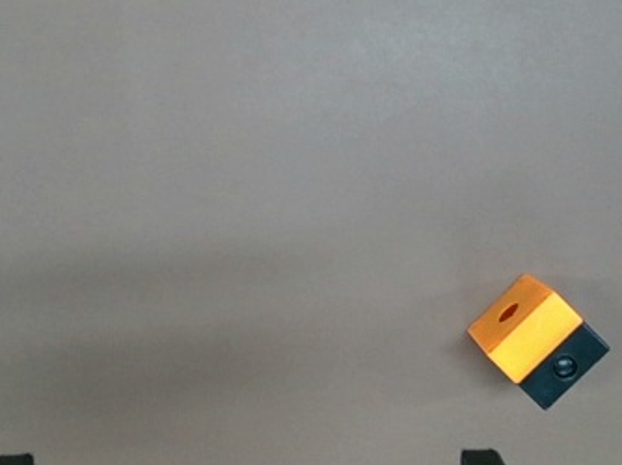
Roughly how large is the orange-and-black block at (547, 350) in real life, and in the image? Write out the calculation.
Actual size: about 9.2 cm
Opposite edges: (497, 299), (578, 381)
Size in pixels = sqrt((578 - 497)^2 + (381 - 299)^2) = 115 px
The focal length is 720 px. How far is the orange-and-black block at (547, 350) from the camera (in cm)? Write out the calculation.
Depth = focal length * actual size / size in pixels = 720 * 9.2 / 115 = 57.6 cm
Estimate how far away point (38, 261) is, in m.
0.628
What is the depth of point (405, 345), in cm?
63.3
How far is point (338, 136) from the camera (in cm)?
61.4
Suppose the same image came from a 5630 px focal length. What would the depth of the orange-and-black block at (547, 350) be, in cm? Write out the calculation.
Depth = focal length * actual size / size in pixels = 5630 * 9.2 / 115 = 450.4 cm
